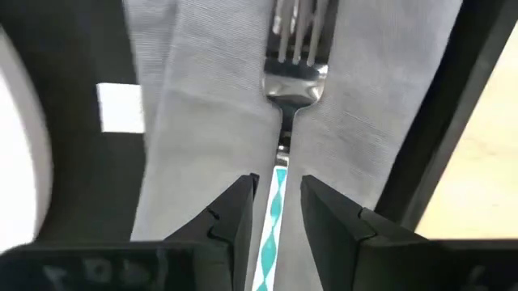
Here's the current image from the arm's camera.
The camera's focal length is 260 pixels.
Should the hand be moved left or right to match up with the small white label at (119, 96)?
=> left
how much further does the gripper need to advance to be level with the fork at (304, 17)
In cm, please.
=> 2.6cm
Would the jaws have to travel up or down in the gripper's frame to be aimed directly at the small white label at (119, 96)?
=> up
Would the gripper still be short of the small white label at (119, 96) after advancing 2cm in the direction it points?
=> yes
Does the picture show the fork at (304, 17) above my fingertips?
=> yes
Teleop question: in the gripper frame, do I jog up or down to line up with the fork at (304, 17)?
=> up
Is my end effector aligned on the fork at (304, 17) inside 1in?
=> no
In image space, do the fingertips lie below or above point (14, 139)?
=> below
